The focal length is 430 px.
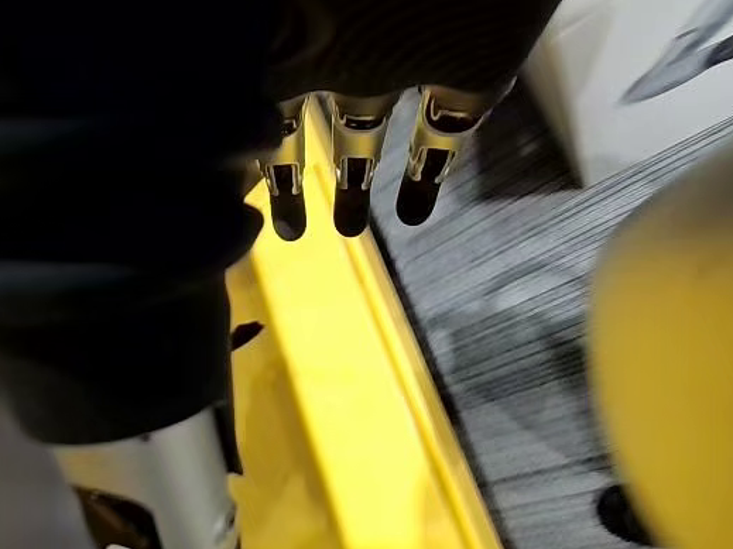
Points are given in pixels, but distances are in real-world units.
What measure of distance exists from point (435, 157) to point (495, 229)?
0.497 metres

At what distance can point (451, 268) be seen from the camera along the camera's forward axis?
63.3 cm

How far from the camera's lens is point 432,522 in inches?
16.61

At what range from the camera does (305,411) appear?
18.61 inches

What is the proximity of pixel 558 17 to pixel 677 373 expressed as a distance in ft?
0.666

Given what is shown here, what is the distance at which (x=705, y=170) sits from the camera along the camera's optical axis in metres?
0.171

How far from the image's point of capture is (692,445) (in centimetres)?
14.8

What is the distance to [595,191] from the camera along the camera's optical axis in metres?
0.557

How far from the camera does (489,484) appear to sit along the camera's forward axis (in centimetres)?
59.9

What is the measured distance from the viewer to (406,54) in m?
0.069

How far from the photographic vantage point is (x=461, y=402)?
24.60 inches

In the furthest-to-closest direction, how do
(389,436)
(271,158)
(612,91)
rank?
1. (389,436)
2. (612,91)
3. (271,158)

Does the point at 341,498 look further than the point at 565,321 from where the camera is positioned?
No

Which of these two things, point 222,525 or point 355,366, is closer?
point 222,525

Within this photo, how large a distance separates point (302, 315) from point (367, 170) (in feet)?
1.169

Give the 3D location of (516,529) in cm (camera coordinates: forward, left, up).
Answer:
(57.8, -19.9, -34.3)

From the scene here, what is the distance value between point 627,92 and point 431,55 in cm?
36.8

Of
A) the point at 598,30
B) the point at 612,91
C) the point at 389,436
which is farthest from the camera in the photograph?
the point at 389,436

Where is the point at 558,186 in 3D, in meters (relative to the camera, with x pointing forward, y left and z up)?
(0.578, -0.240, 0.110)

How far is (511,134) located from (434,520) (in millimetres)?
486

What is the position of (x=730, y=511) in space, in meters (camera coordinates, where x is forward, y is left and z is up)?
(0.140, -0.114, -0.075)

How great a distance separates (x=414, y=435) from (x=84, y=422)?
0.411 m

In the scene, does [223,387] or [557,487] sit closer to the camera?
[223,387]
